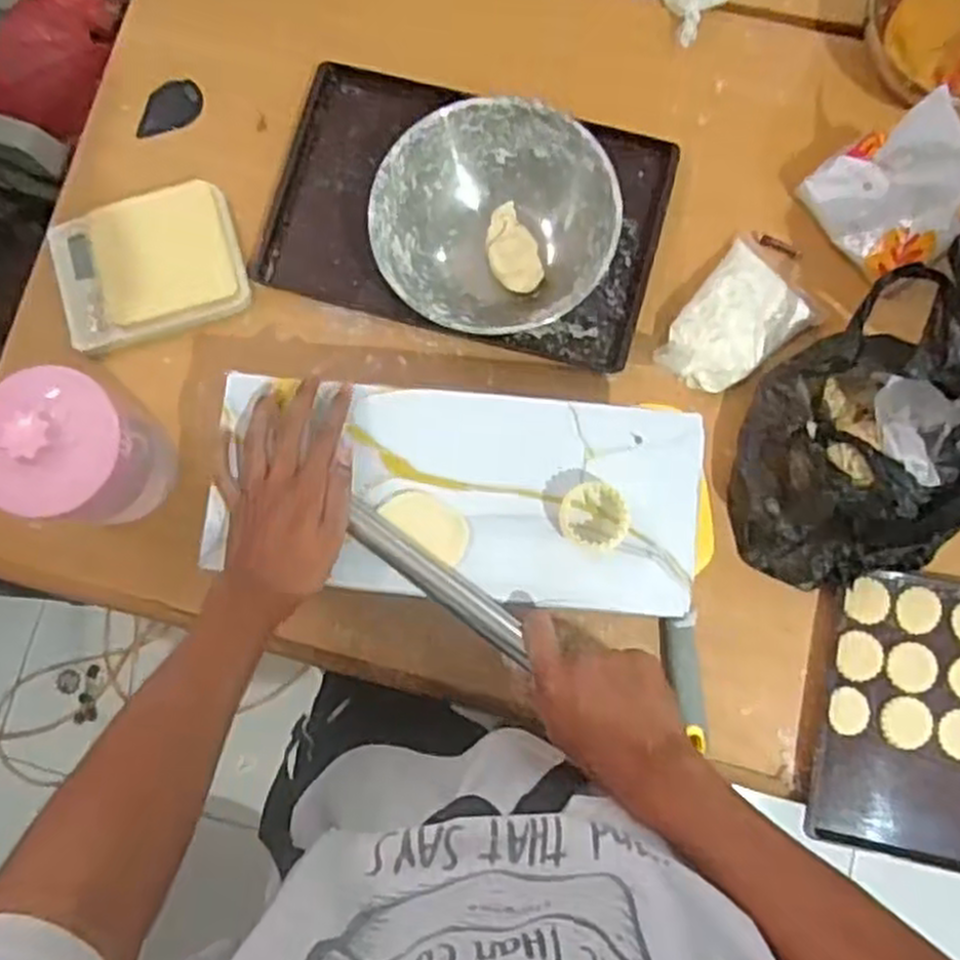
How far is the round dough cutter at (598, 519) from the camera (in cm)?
60.7
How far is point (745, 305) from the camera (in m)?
0.735
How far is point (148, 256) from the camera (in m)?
0.777
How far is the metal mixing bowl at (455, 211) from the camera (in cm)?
75.9
